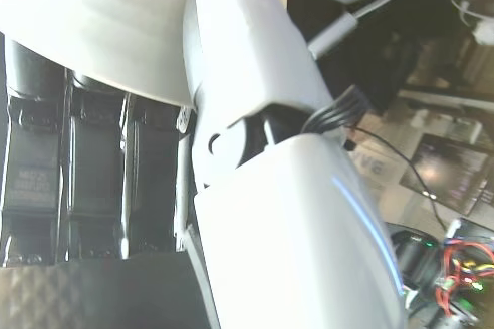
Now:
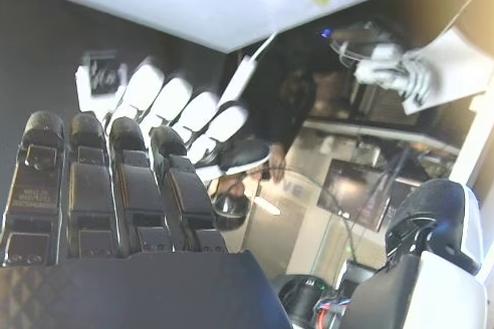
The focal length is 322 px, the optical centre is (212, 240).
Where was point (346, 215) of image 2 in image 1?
[433, 195]
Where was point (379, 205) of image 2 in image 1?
[472, 186]
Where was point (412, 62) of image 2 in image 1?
out of view
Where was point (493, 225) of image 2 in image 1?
out of view
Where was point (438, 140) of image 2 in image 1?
out of view
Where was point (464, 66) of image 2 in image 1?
out of view
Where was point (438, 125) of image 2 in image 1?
out of view
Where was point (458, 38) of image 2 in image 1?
out of view
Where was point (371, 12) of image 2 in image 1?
out of view
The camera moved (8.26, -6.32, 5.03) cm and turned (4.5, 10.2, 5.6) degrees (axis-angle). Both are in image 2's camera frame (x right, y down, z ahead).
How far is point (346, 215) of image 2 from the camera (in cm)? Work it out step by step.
Match in image 1: (433, 195)
Lens distortion: too large to triangulate
Depth ~ 217.7 cm
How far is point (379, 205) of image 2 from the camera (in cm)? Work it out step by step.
Match in image 1: (472, 186)
Lens distortion: too large to triangulate
Depth ~ 187.7 cm
